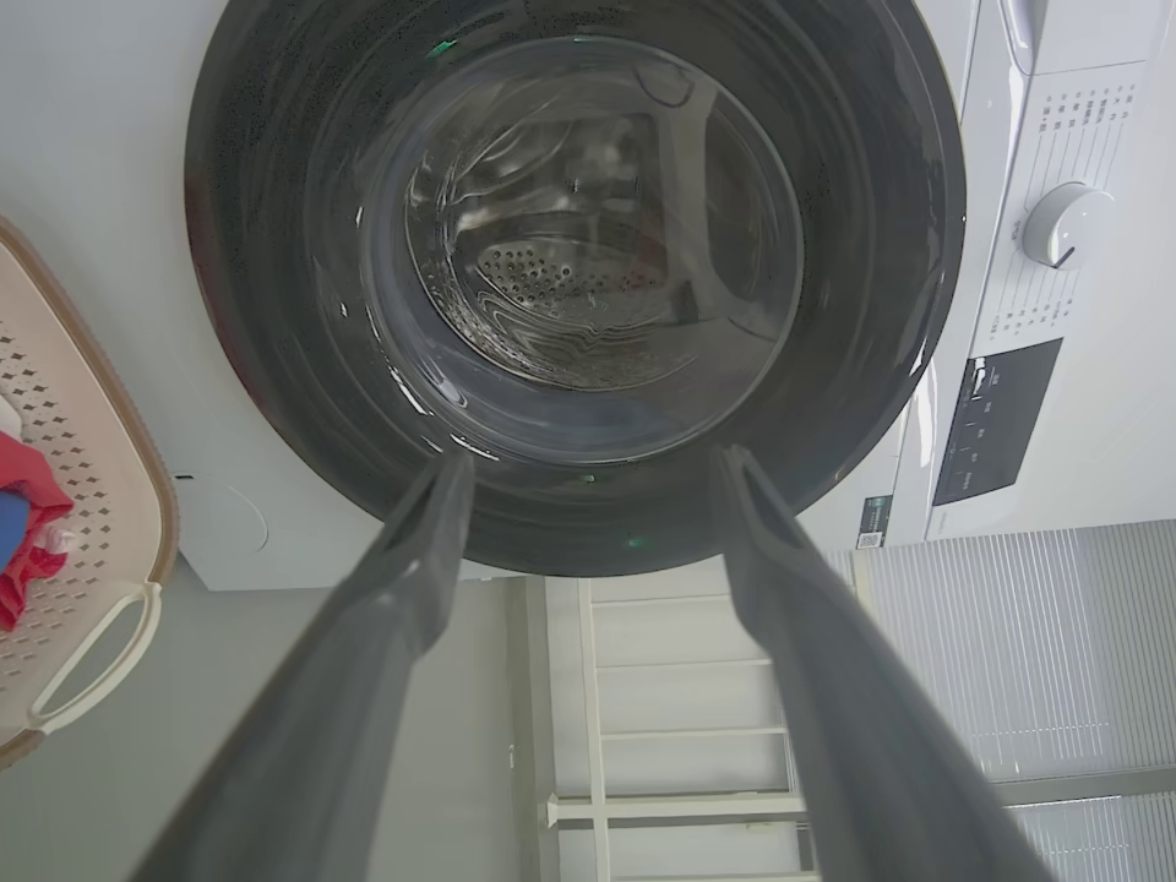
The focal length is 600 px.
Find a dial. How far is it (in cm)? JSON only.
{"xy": [1066, 227], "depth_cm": 40.8}
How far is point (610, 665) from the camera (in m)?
2.008
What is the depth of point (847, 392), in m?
0.422
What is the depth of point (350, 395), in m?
0.439
